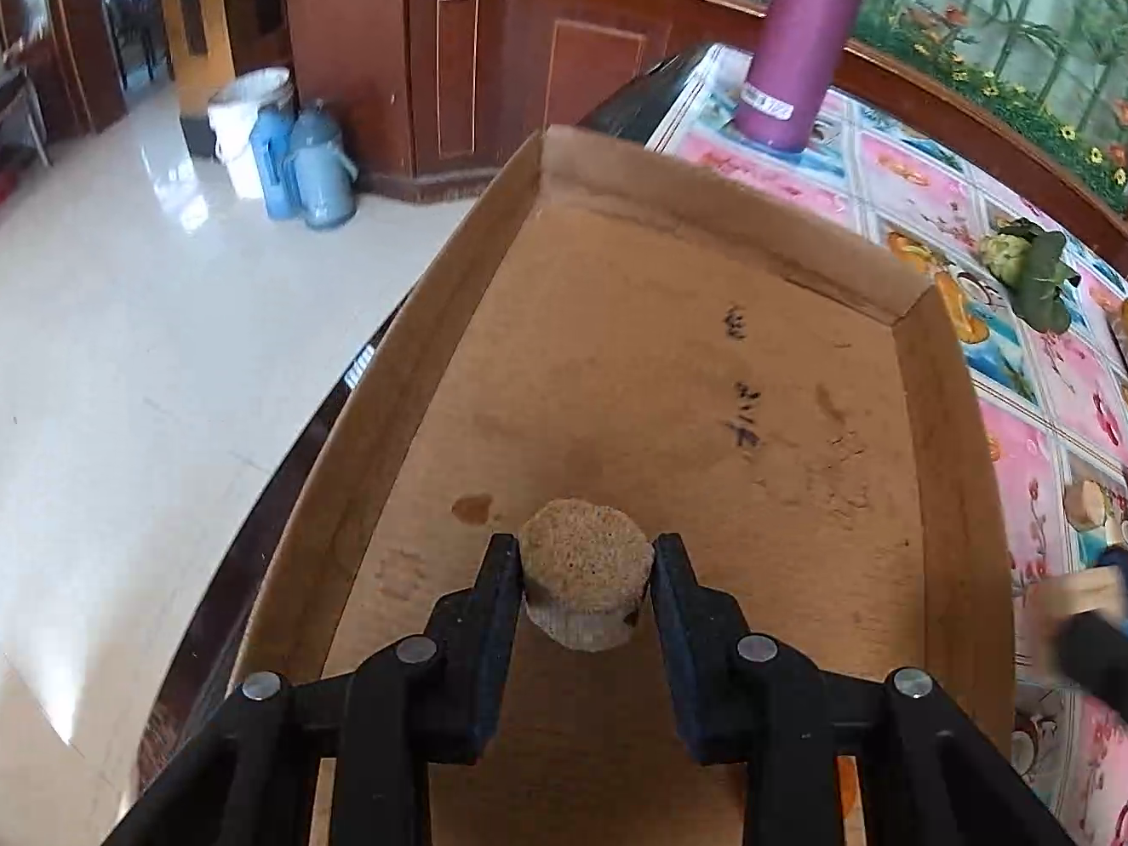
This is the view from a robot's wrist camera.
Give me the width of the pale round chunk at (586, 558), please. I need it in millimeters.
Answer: 27 mm
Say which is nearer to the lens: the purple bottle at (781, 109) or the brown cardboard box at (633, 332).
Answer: The brown cardboard box
